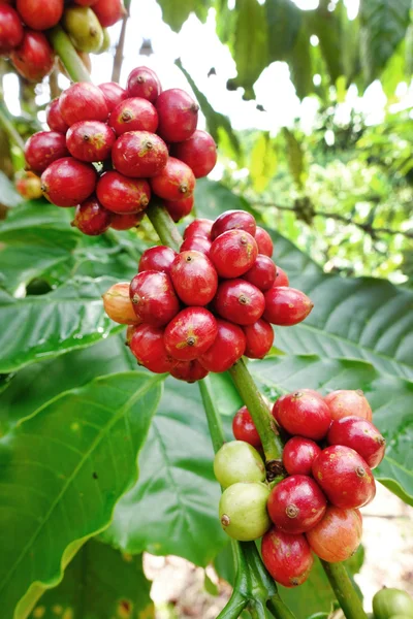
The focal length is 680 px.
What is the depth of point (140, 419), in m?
0.211
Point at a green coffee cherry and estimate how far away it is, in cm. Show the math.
Position in the image: (245, 511)
Opposite edges: (243, 541), (247, 483)
Apparent size = sqrt((247 - 243)^2 + (541 - 483)^2) = 58 px
Actual size ≈ 1.3 cm
Depth = focal length * actual size / apparent size = 680 * 1.3 / 58 = 15.2 cm
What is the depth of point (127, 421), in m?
0.211
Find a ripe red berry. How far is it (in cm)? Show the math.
Position in the image: (337, 534)
Opposite edges: (318, 555), (357, 510)
Apparent size = sqrt((357 - 318)^2 + (555 - 510)^2) = 60 px
Actual size ≈ 1.3 cm
Depth = focal length * actual size / apparent size = 680 * 1.3 / 60 = 14.7 cm
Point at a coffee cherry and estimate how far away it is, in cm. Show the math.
Position in the image: (286, 557)
Opposite edges: (268, 530), (303, 582)
Apparent size = sqrt((303 - 268)^2 + (582 - 530)^2) = 63 px
Actual size ≈ 1.4 cm
Depth = focal length * actual size / apparent size = 680 * 1.4 / 63 = 15.1 cm
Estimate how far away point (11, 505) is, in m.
0.195
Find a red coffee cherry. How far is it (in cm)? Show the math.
Position in the image: (344, 477)
Opposite edges: (322, 451), (367, 503)
Apparent size = sqrt((367 - 322)^2 + (503 - 451)^2) = 69 px
Actual size ≈ 1.5 cm
Depth = focal length * actual size / apparent size = 680 * 1.5 / 69 = 14.8 cm
